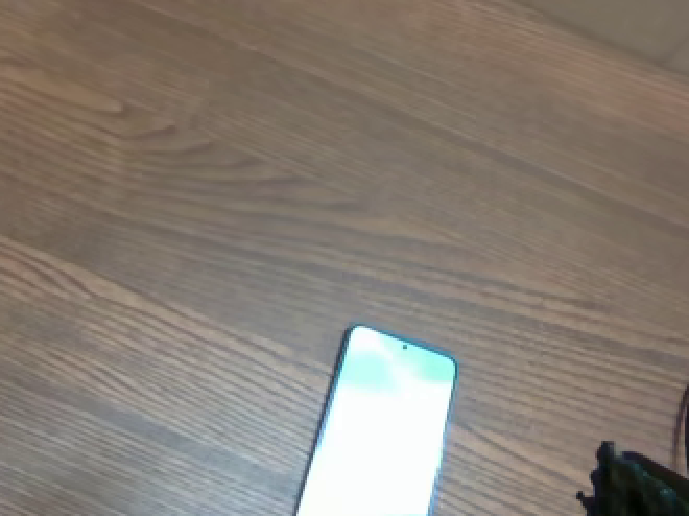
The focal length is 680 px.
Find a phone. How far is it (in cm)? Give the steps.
Pixel: (374, 468)
Edges: (309, 457), (435, 487)
Size in pixels = √((435 - 309)² + (487 - 457)²) = 130 px
Physical size ≈ 7.9 cm
Depth = focal length · physical size / size in pixels = 680 · 7.9 / 130 = 41.3 cm
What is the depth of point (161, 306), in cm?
42.3
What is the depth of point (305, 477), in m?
0.398
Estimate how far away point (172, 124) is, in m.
0.478
